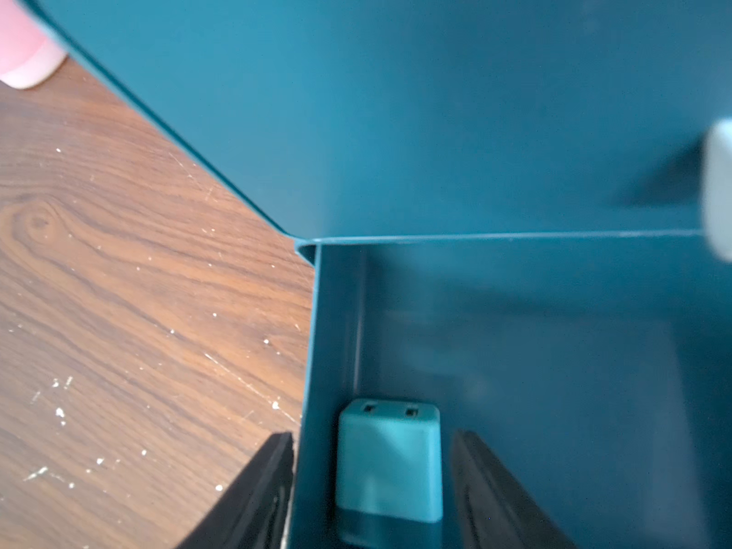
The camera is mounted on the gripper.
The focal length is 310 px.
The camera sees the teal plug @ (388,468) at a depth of 11.7 cm.
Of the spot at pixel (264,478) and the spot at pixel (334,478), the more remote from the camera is the spot at pixel (334,478).
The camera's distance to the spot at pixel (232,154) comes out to 6.1 cm.
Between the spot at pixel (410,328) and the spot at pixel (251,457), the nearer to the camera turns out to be the spot at pixel (251,457).
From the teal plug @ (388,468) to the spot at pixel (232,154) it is 11.2 cm.
